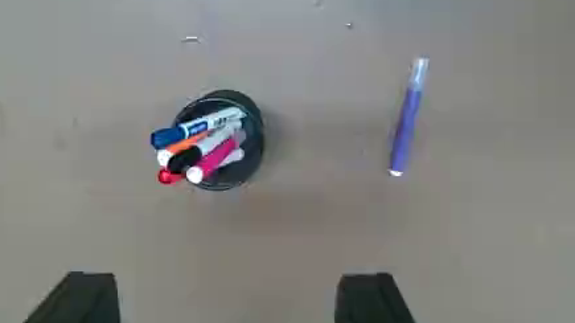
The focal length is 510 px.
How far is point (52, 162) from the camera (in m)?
0.590
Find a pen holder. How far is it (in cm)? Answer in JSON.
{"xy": [214, 144], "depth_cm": 48.5}
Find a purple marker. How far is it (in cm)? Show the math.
Position in the image: (406, 119)
Edge pixels: (394, 174), (419, 57)
Size in pixels = √((419 − 394)² + (174 − 57)²) = 120 px
Actual size ≈ 13.4 cm
Distance from the camera = focal length × actual size / size in pixels = 510 × 13.4 / 120 = 57.0 cm
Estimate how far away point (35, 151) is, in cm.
58.8
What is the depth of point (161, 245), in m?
0.603
